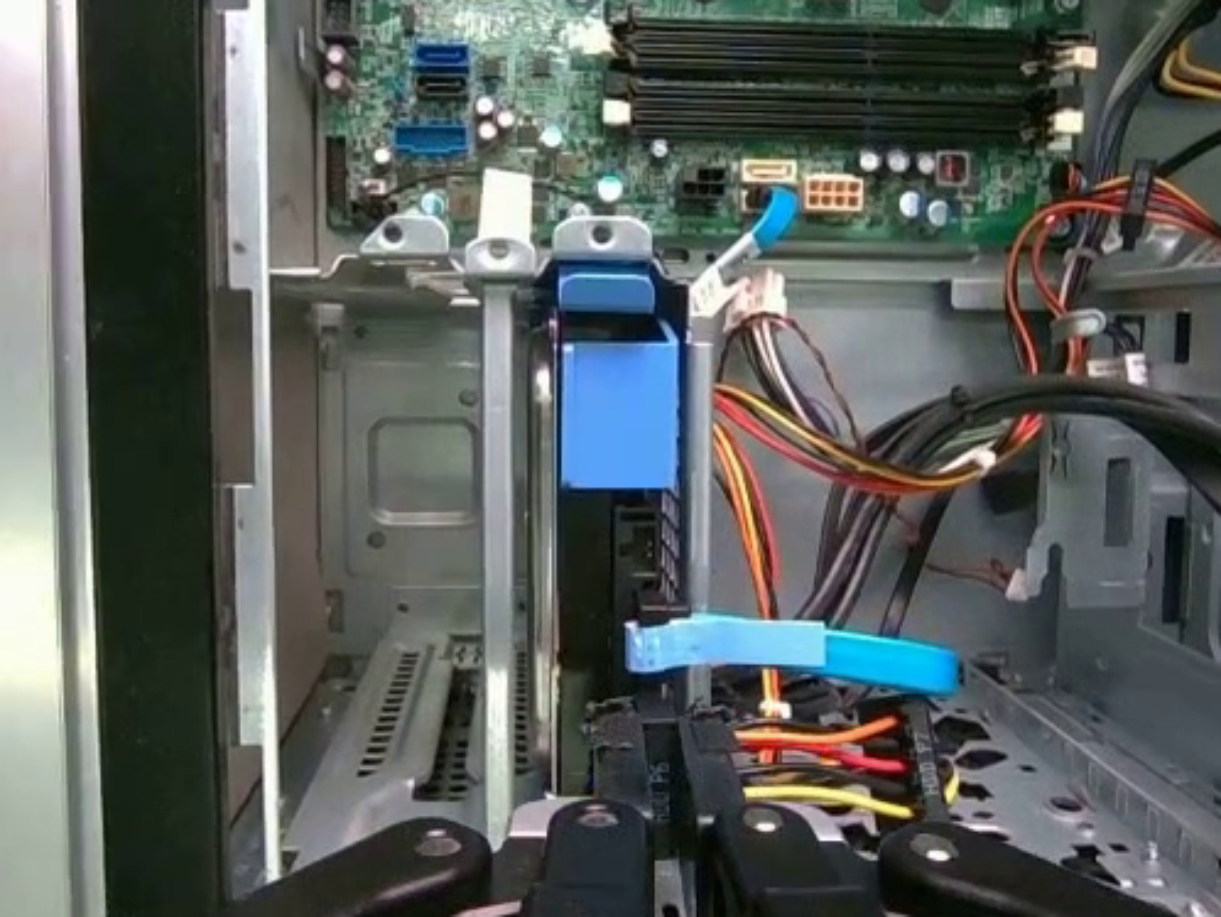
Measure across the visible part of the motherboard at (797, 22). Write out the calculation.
True size ≈ 24.4 cm
Opposite edges: (319, 19), (1080, 25)
Size in the image = √((1080 − 319)² + (25 − 19)²) = 761 px
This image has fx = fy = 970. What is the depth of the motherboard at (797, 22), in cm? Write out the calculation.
Depth = focal length × true size ÷ size in the image = 970 × 24.4 ÷ 761 = 31.1 cm
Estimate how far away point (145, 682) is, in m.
0.155
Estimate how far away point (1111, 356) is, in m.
0.295
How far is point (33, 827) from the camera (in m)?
0.330
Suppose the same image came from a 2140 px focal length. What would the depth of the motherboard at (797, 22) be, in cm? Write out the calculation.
Depth = focal length × true size ÷ size in the image = 2140 × 24.4 ÷ 761 = 68.6 cm
